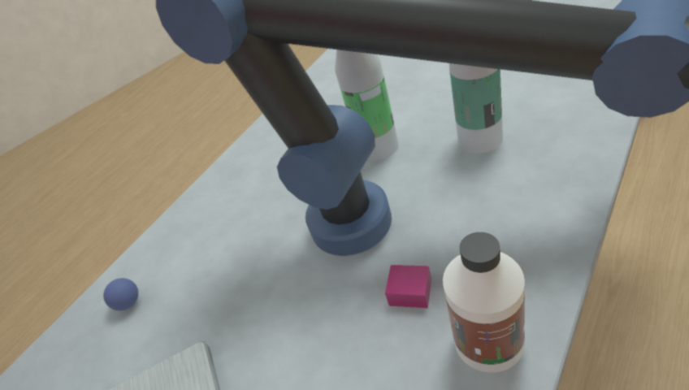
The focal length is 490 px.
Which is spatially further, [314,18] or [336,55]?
[336,55]

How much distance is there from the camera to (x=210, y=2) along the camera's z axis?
0.40 metres

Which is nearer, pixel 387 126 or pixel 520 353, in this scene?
pixel 520 353

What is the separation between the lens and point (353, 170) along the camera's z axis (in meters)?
0.52

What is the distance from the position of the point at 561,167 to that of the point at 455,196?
0.13m

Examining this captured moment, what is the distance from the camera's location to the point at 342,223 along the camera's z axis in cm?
57.7

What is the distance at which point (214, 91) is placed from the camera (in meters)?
2.72

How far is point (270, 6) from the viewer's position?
0.42 metres

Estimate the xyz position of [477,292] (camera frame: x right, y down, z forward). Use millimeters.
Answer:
(103, 76, 381)

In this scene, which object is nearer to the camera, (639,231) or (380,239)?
(380,239)

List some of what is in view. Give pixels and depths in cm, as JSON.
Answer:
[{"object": "ball", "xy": [120, 294], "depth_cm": 59.0}, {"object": "block", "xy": [409, 286], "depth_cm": 50.7}, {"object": "bottle", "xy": [486, 304], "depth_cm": 38.0}]

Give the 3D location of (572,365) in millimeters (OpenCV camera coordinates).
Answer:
(555, 415, 1201)

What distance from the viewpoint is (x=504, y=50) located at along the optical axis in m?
0.42

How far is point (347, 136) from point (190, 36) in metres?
0.18

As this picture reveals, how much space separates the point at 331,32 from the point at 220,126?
6.896 feet

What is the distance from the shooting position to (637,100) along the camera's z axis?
0.42 m

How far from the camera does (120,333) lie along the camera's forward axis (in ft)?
1.93

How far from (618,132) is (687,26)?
25.5cm
